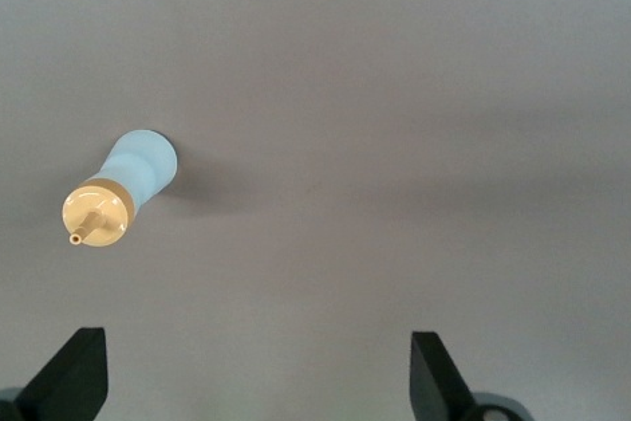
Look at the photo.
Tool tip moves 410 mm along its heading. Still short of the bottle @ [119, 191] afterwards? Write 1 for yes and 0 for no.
0
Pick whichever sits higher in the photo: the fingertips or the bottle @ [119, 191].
the bottle @ [119, 191]
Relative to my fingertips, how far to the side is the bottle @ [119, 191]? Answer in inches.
5.1 to the left
